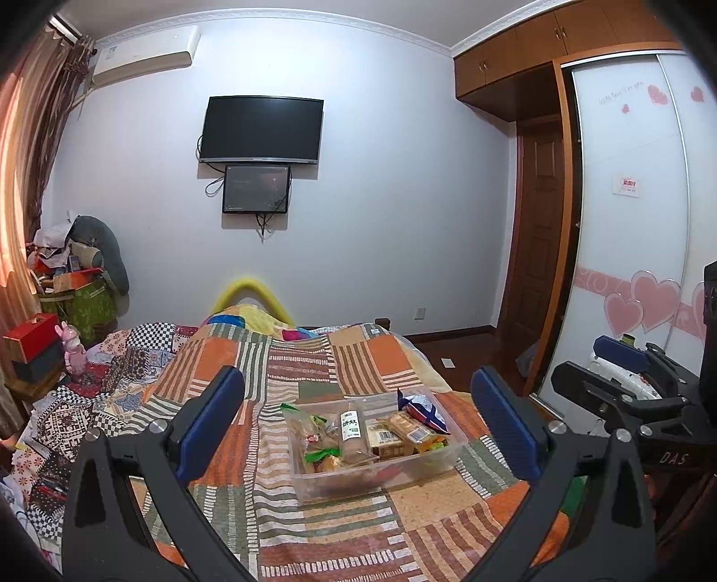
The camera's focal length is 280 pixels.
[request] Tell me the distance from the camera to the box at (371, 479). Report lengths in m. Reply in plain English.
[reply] Somewhere near 0.31 metres.
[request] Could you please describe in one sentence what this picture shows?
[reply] The picture shows a bedroom with a clear plastic bin of packaged items on a patchwork-covered bed, seen between dark gripper jaws, with screens on the far wall and a heart-decorated wardrobe on the right.
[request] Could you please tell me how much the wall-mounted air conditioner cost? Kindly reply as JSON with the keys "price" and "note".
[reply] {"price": null, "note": "The price of the air conditioner can't be told from the photo."}
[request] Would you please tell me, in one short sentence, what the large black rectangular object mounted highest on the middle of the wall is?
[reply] It is a flat-screen television.
